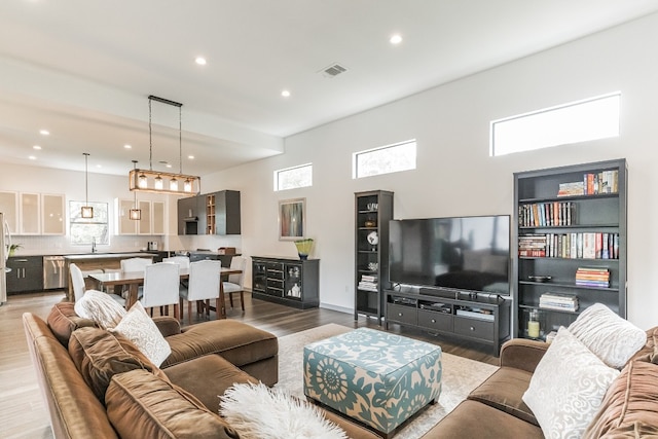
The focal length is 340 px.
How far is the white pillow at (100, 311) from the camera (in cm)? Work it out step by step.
Edges: (79, 298), (121, 319)
Real size ≈ 31.7 cm
Size in the image = √((121 - 79)² + (319 - 298)²) = 47 px
Distance = focal length · real size / size in the image = 340 · 31.7 / 47 = 229.3 cm
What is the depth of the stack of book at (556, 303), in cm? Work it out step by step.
Edges: (538, 299), (578, 304)
Real size ≈ 40.0 cm
Size in the image = √((578 - 538)² + (304 - 299)²) = 40 px
Distance = focal length · real size / size in the image = 340 · 40.0 / 40 = 340.0 cm
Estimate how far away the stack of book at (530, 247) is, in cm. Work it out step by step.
Edges: (518, 245), (546, 245)
Real size ≈ 30.2 cm
Size in the image = 546 - 518 = 28 px
Distance = focal length · real size / size in the image = 340 · 30.2 / 28 = 366.7 cm
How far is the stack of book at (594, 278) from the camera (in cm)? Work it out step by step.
Edges: (575, 277), (610, 277)
Real size ≈ 34.2 cm
Size in the image = 610 - 575 = 35 px
Distance = focal length · real size / size in the image = 340 · 34.2 / 35 = 332.2 cm
